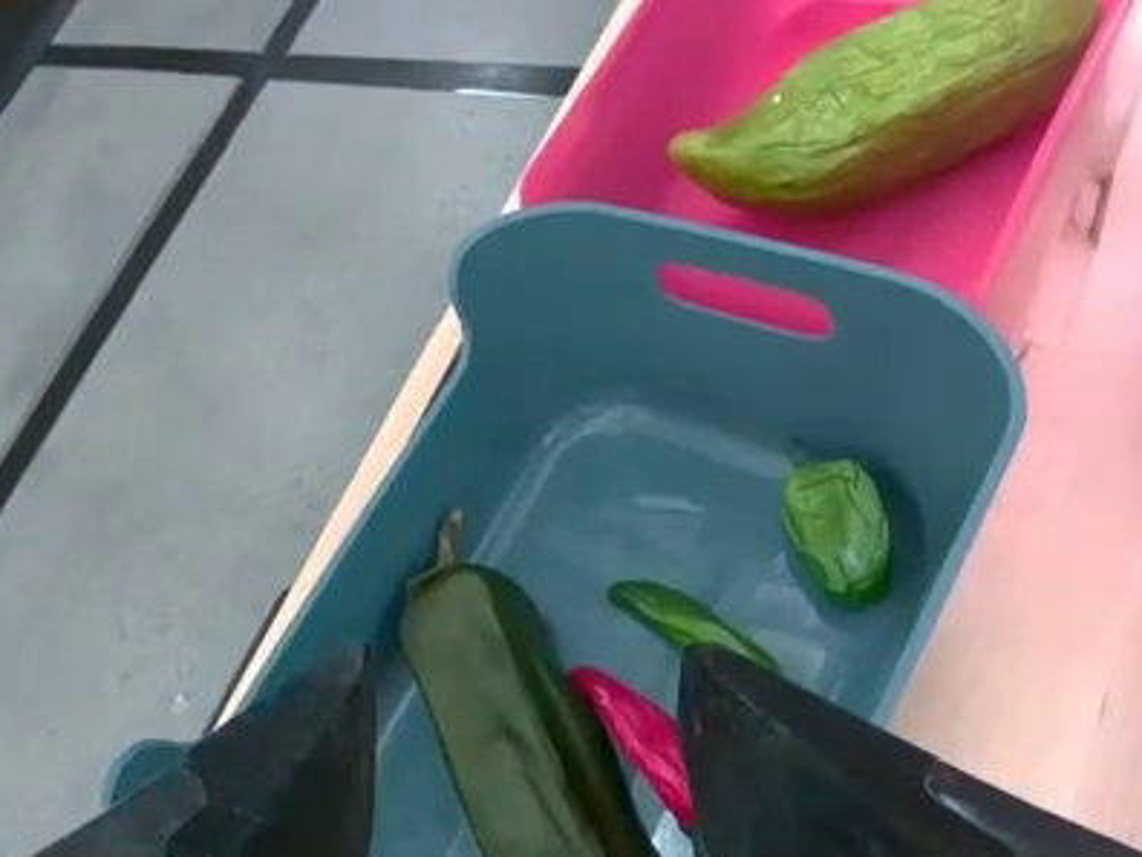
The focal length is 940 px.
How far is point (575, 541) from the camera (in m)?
0.287
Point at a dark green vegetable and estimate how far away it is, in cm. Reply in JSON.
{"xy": [537, 780], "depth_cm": 23.1}
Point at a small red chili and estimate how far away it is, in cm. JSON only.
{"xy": [644, 734], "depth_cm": 24.7}
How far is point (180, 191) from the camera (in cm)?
178.2
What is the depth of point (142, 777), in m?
0.223
